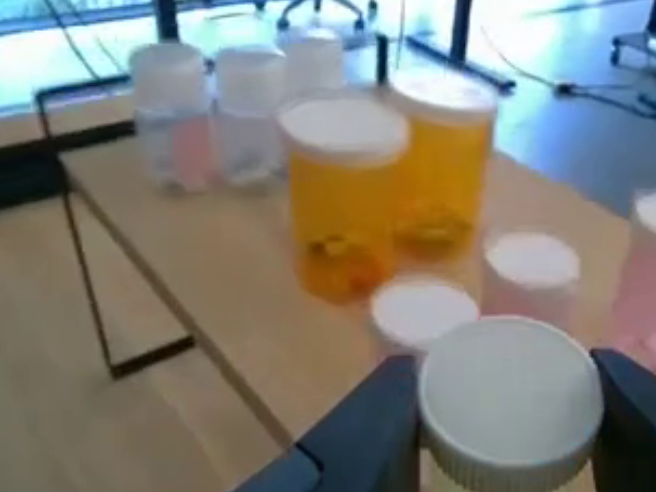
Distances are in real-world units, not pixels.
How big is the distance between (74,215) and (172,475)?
28.3cm

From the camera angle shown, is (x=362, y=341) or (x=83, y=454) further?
(x=83, y=454)

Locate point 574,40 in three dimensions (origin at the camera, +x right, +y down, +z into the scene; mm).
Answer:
(1323, -1104, 3623)

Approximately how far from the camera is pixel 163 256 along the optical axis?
298mm

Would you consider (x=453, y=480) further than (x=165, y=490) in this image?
No

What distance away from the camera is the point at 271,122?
0.326m

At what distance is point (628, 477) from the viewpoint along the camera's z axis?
7.7 centimetres

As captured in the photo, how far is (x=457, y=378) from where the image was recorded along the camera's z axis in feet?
0.308

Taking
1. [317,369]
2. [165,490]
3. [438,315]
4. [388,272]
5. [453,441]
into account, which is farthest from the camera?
[165,490]

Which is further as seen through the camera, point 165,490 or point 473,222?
point 165,490

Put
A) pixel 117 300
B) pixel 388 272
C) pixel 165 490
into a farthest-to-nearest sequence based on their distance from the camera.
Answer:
pixel 117 300 → pixel 165 490 → pixel 388 272

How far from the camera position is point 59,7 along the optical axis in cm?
354.7

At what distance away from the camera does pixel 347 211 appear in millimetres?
251

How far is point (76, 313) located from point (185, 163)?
20.8 cm

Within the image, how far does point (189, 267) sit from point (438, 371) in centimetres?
20.7

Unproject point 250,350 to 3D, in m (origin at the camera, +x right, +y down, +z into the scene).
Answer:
(-0.026, 0.036, 0.249)

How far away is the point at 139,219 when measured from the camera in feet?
1.053

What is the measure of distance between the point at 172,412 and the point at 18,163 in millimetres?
326

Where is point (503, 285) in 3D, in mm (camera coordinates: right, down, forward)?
(47, 10, 181)

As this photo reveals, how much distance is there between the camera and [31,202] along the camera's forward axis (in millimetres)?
616

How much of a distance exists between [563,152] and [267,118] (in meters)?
2.411

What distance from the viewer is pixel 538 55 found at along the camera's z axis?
3382mm

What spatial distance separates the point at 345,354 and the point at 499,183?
0.147 metres
